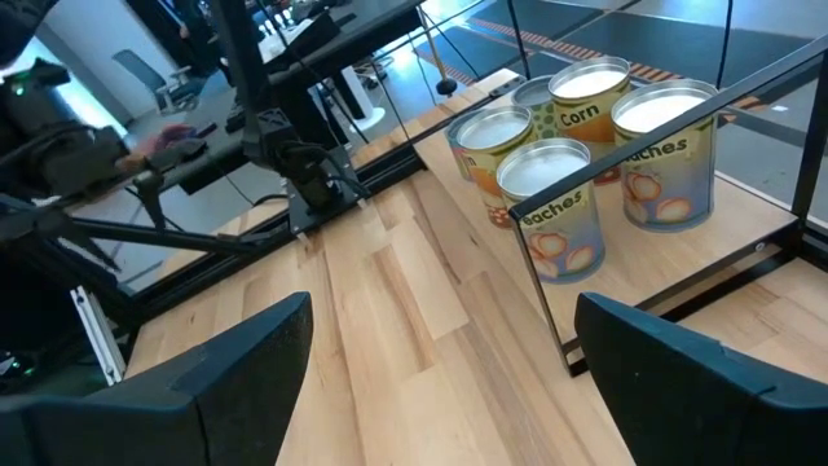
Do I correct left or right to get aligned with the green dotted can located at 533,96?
Right
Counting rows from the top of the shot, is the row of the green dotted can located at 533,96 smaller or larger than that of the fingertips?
Smaller
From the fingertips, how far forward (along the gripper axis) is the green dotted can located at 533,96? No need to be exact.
37 centimetres
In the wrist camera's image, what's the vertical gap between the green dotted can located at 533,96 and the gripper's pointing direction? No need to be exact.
4 centimetres up
